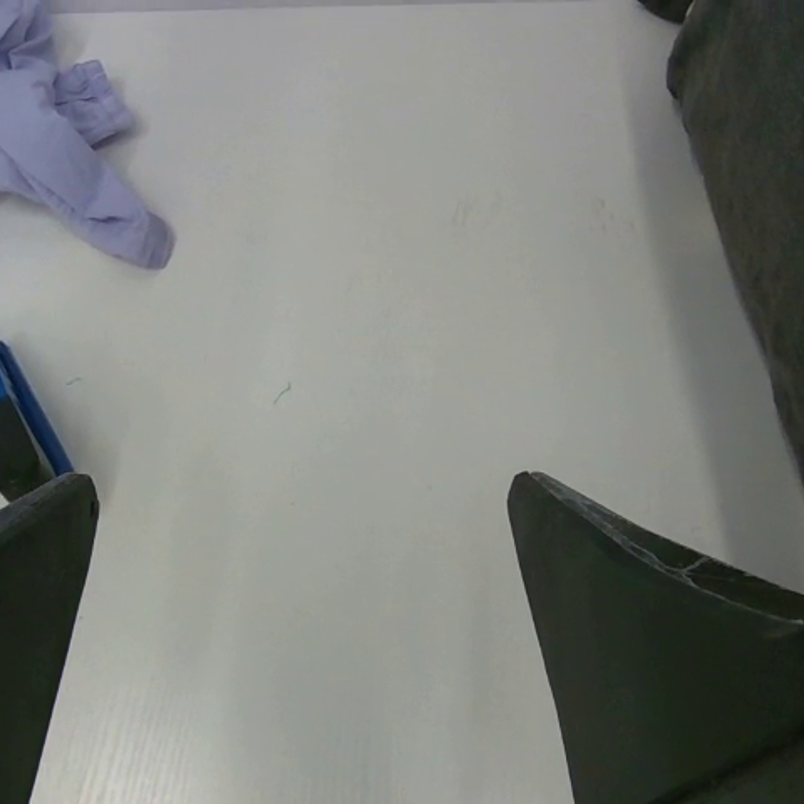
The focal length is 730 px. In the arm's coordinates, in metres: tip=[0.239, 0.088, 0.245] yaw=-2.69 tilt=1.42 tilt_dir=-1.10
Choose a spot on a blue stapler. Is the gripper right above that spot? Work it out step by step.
Blue stapler: pixel (17, 443)
Going straight down, the gripper lands at: (362, 681)
Offset right in the image ≈ -0.174 m
Offset up in the image ≈ 0.112 m
Image right, in the arm's axes = (cos(yaw), sin(yaw)) = (cos(-2.69), sin(-2.69)) = (-0.900, -0.436)
Image up, in the arm's axes = (-sin(yaw), cos(yaw)) = (0.436, -0.900)
Move = offset right * image right + offset up * image up = -0.174 * (-0.900, -0.436) + 0.112 * (0.436, -0.900) = (0.205, -0.025) m
Goal = tip + move = (0.239, 0.088) + (0.205, -0.025) = (0.444, 0.063) m
Distance to move = sqrt(0.205^2 + (-0.025)^2) = 0.207 m
Lined up (within 0.02 m)? 0.207 >= 0.02, so no
